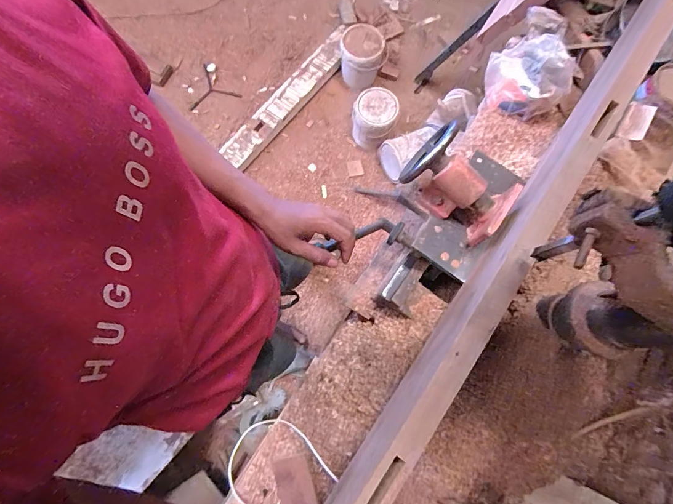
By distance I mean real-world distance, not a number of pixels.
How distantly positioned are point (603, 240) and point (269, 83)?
190.5 cm

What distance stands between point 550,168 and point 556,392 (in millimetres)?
335

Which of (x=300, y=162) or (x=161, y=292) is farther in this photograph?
(x=300, y=162)

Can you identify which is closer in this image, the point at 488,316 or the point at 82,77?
the point at 82,77

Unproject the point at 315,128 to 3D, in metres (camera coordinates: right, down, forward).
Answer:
(-0.103, -0.609, 1.790)

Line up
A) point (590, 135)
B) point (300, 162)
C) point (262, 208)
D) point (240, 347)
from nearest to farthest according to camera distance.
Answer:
point (240, 347) → point (262, 208) → point (590, 135) → point (300, 162)

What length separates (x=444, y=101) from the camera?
1616mm

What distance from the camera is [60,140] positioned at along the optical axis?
18.7cm

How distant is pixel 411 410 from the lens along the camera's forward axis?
0.419m

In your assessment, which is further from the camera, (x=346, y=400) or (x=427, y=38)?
(x=427, y=38)

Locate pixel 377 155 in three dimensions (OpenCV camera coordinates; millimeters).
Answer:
(192, -453, 1694)

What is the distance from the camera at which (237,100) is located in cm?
188.8

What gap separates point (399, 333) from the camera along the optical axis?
624 millimetres

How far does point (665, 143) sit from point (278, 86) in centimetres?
160.4

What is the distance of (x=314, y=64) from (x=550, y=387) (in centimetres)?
183.0

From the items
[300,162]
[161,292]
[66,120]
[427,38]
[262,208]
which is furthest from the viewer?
[427,38]

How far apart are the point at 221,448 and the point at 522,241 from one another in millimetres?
1314

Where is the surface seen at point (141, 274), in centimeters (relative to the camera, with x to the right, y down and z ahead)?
(-12.7, 1.5, 23.4)

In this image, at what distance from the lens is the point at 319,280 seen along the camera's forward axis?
1.530m

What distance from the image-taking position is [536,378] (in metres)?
0.514

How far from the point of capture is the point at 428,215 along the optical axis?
0.587 meters

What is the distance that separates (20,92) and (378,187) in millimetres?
1526

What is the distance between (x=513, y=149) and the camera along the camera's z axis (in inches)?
29.44
